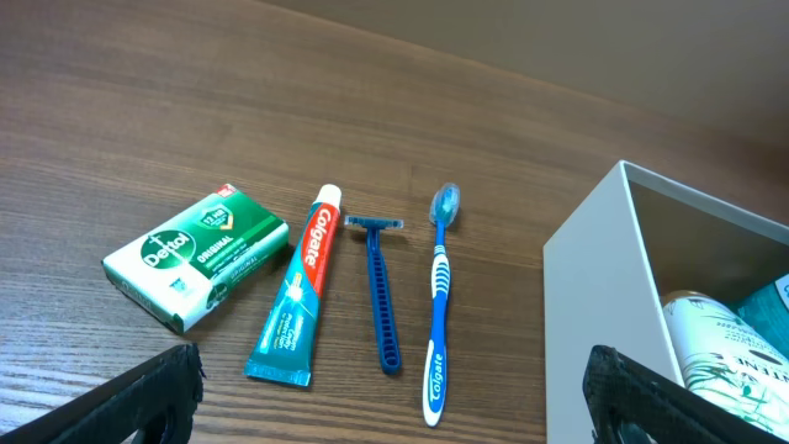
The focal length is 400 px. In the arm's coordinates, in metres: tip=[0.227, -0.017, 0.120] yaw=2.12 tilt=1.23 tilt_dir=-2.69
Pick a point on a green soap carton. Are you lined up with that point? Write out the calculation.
Green soap carton: pixel (176, 270)
Where the gripper would land if lowered vertically: below the picture
Gap right in the picture ≈ -0.090 m
Gap up in the picture ≈ 0.087 m
Picture right, in the arm's axes = (cos(yaw), sin(yaw)) = (cos(2.12), sin(2.12)) = (-0.522, 0.853)
Picture up, in the arm's axes = (-sin(yaw), cos(yaw)) = (-0.853, -0.522)
Move = gap right · picture right + gap up · picture up = -0.090 · (-0.522, 0.853) + 0.087 · (-0.853, -0.522) = (-0.027, -0.122) m
Target = tip + move = (0.227, -0.017) + (-0.027, -0.122) = (0.200, -0.139) m
Distance to move = √((-0.027)² + (-0.122)²) = 0.125 m
Lined up (within 0.02 m)? 0.125 ≥ 0.02, so no
